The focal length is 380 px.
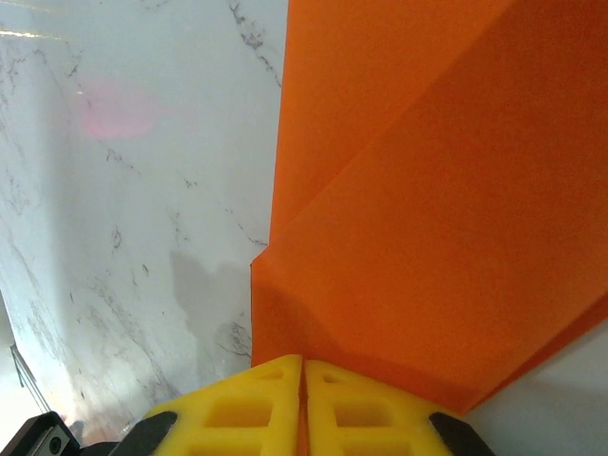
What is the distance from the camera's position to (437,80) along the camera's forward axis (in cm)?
5.3

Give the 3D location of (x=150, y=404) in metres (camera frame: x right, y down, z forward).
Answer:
(-0.077, 0.087, 0.186)

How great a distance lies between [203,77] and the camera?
9.4cm

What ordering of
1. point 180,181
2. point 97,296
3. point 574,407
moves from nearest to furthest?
1. point 574,407
2. point 180,181
3. point 97,296

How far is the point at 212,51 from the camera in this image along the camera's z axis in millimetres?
90

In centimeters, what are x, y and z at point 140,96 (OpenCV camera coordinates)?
(-5.3, -4.3, 11.9)

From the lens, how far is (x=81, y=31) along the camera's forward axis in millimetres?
138

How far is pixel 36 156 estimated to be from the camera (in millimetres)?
223

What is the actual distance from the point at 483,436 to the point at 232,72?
0.296ft

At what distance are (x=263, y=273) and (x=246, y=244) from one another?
0.01 metres

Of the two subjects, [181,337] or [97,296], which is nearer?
[181,337]

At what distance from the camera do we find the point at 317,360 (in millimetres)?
86

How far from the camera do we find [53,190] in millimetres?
215

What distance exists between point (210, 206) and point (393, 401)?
69mm

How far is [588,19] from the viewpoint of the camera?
42 millimetres

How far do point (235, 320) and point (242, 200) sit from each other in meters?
0.04

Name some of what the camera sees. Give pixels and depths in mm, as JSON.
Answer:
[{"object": "paper", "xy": [427, 190], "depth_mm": 58}]

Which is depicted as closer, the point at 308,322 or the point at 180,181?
the point at 308,322
